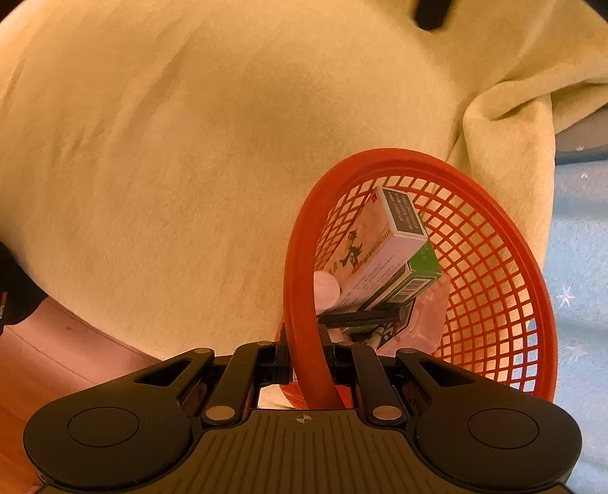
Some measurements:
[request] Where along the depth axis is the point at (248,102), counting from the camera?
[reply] 26.3 centimeters from the camera.
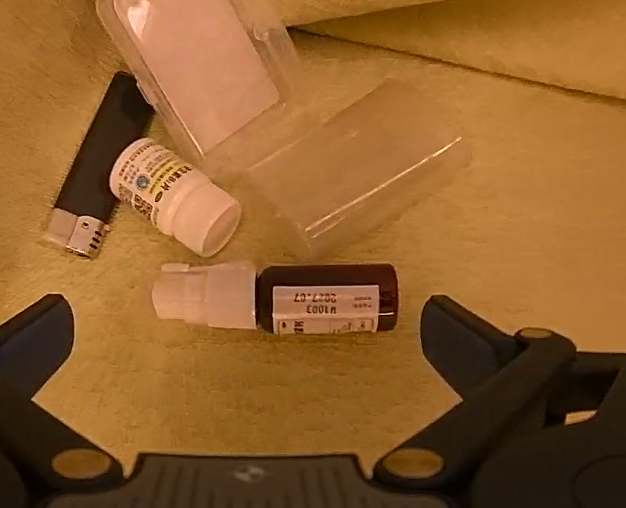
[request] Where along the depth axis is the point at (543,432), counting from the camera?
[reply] 7.0 centimeters from the camera.
